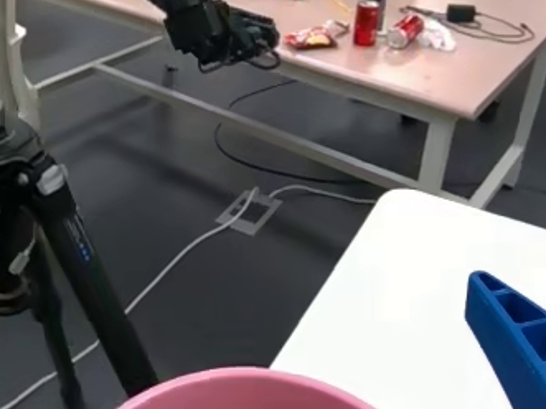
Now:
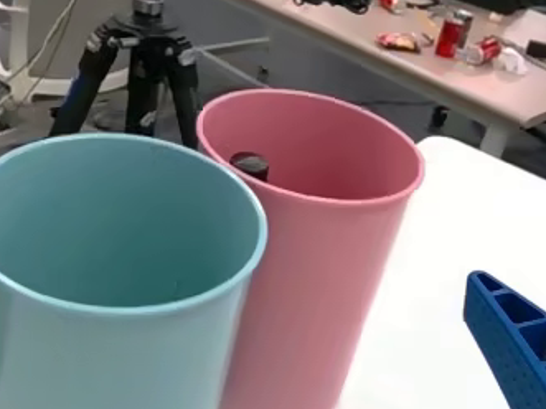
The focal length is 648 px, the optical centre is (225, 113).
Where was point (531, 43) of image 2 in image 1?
[450, 7]
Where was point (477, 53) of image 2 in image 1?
[400, 36]
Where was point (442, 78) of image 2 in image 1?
[370, 75]
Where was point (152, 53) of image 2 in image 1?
[1, 185]
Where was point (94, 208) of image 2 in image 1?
out of view
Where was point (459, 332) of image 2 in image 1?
out of view
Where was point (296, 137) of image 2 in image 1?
out of view
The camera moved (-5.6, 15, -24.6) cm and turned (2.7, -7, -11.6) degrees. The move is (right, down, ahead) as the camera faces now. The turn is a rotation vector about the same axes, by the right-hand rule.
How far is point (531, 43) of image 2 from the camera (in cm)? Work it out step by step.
Match in image 1: (450, 7)
Lens distortion: small
Corrected for the turn = (450, 7) rotated by (-2.7, 7, 11.6) degrees = (556, 91)
Disparity in y = 91 - 43 = 48 px
Pixels from centre = 91 - 113 = -22 px
Depth = (focal length * move down - pixels from centre * move ahead) / disparity = (648 * 15 - (-22) * (-24.6)) / 48 = (9720 - 541.2) / 48 = 9178.8 / 48 = 191.2 cm
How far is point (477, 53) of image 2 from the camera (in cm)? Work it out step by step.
Match in image 1: (400, 36)
Lens distortion: small
Corrected for the turn = (400, 36) rotated by (-2.7, 7, 11.6) degrees = (497, 110)
Disparity in y = 110 - 53 = 57 px
Pixels from centre = 110 - 113 = -3 px
Depth = (focal length * move down - pixels from centre * move ahead) / disparity = (648 * 15 - (-3) * (-24.6)) / 57 = (9720 - 73.8) / 57 = 9646.2 / 57 = 169.2 cm
